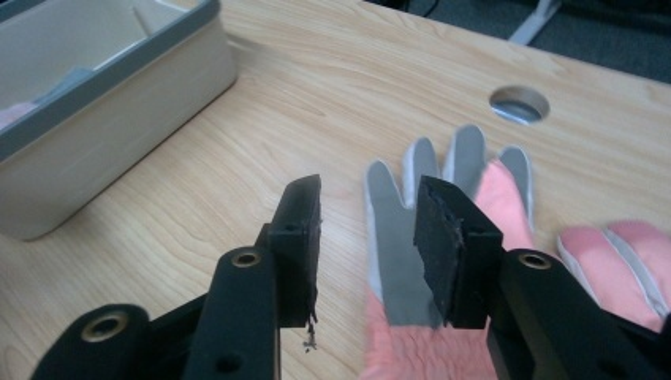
depth at the surface at x=309, y=135: 0.31 metres.
grey-palmed pink glove pixel: x=401, y=252
the surface at x=464, y=235–the surface at x=48, y=87 distance: 0.47 metres.
